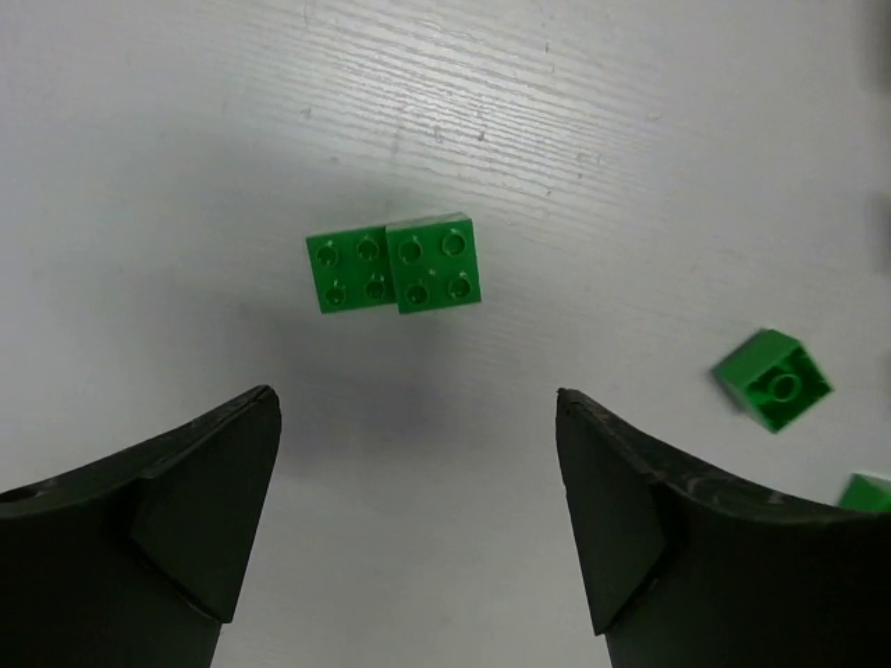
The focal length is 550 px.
Which border of the frame, right or left, lies nearest the dark green lego at (771, 376)?
A. right B. left
Answer: A
To close the gap between the dark green lego at (771, 376) and the small green brick at (348, 260) by moving only the small green brick at (348, 260), which way should the arm slide it in the image, right or left?
A. right B. left
Answer: A
